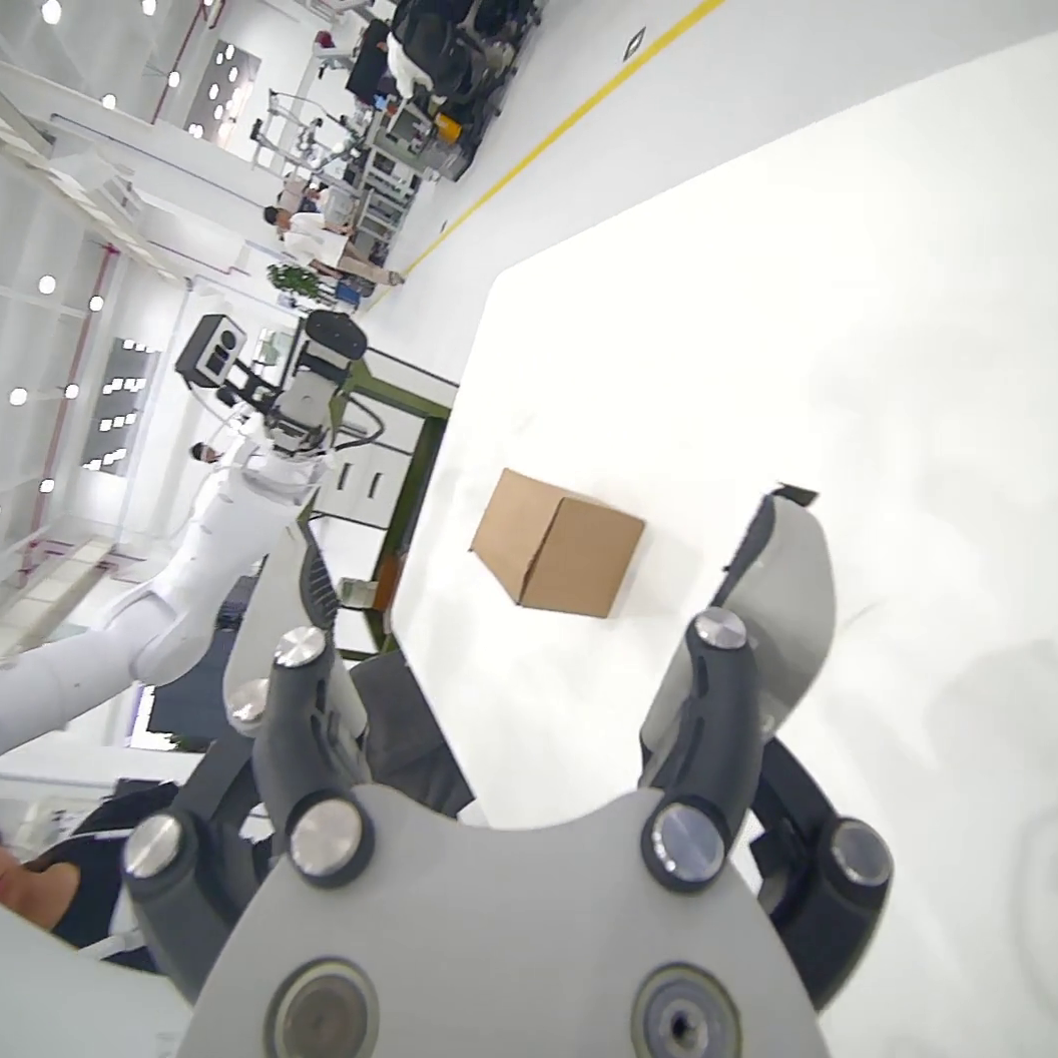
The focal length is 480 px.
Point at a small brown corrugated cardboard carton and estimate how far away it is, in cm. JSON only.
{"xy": [558, 549], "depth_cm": 32.1}
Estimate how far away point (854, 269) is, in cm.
25.3
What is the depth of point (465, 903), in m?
0.05
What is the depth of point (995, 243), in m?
0.19
